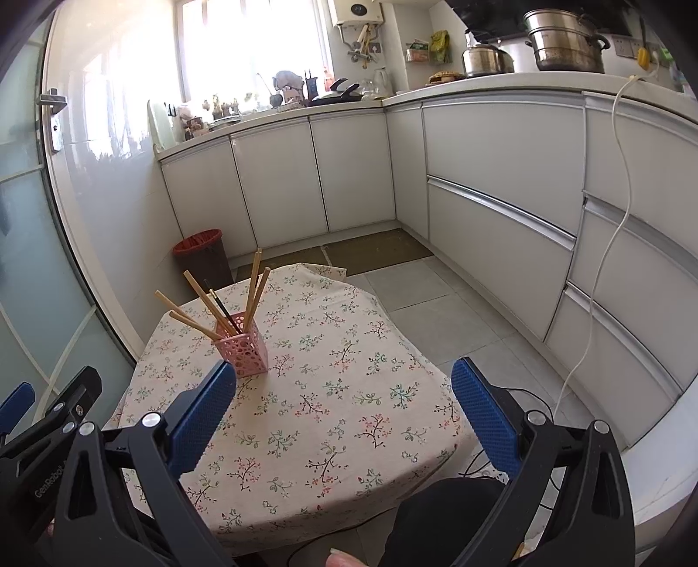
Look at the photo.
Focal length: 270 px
> What's the depth to the surface at <477, 331>? I need it in mm.
821 mm
> What's the depth to the surface at <342, 426>? I need it in mm.
365 mm
> What's the camera depth reading for the surface at <339, 151>? I need it in mm.
1261 mm
> What distance is the surface at <504, 353> from the camera at? I need it in mm.
718 mm
> depth from camera for the surface at <245, 333>
I need it in mm.
420 mm
> Give me the depth of the surface at <443, 227>. I need it in mm.
1045 mm
